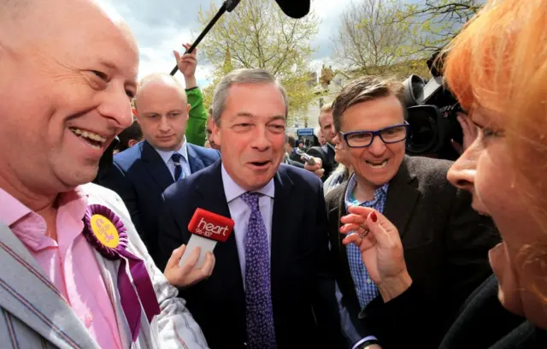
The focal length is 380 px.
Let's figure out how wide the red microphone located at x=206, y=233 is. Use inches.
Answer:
3.1 inches
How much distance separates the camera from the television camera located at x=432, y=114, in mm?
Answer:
997 millimetres
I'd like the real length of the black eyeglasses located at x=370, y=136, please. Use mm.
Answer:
153 millimetres
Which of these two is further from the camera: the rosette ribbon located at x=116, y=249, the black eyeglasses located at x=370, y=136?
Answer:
the black eyeglasses
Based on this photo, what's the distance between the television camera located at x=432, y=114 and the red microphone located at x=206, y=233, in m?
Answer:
0.654 metres
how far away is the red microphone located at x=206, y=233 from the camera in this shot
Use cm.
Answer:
76.6 centimetres
